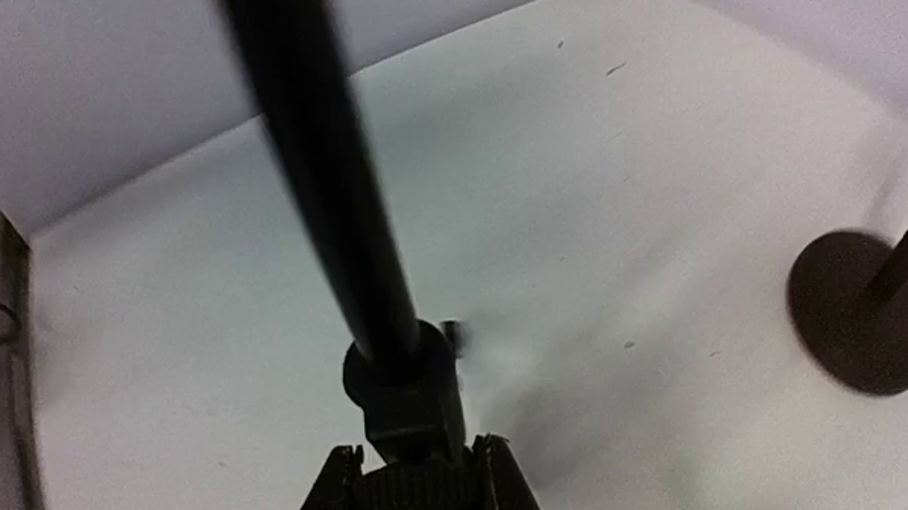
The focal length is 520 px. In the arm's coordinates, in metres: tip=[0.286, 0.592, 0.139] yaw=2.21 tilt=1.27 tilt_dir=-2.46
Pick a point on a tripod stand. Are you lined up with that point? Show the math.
Tripod stand: pixel (441, 492)
Spot straight below the gripper: (415, 467)
Gap right in the image ~ 0.007 m
Gap up in the image ~ -0.010 m
Image right, in the arm's axes = (cos(yaw), sin(yaw)) = (cos(2.21), sin(2.21)) = (-0.597, 0.803)
Image up, in the arm's axes = (-sin(yaw), cos(yaw)) = (-0.803, -0.597)
Move = gap right * image right + gap up * image up = 0.007 * (-0.597, 0.803) + (-0.010) * (-0.803, -0.597) = (0.004, 0.012) m
Goal = tip + move = (0.286, 0.592) + (0.004, 0.012) = (0.290, 0.604) m
Length of the move = sqrt(0.004**2 + 0.012**2) = 0.013 m
Lined up (within 0.02 m)? 0.013 < 0.02, so yes
